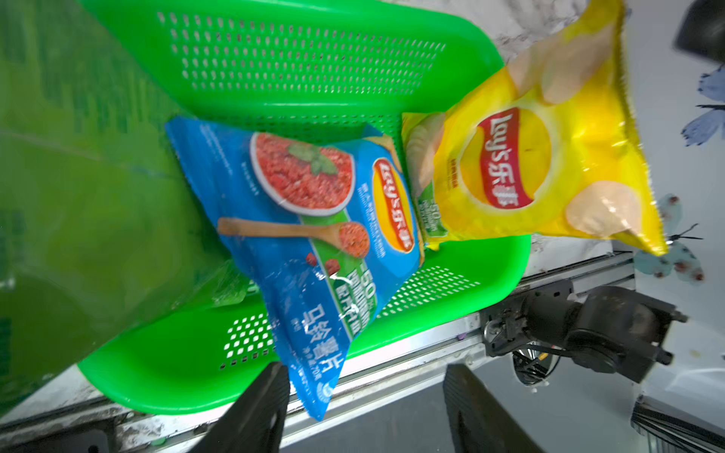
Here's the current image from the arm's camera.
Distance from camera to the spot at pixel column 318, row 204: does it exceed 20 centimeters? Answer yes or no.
no

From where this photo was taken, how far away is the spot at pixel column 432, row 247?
32.8 centimeters

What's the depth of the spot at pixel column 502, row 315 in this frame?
36.5 centimeters

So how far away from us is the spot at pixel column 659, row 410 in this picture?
47.4 centimeters

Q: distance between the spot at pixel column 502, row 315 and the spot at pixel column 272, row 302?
34.9 centimeters

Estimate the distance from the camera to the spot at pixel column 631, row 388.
50.0 centimeters

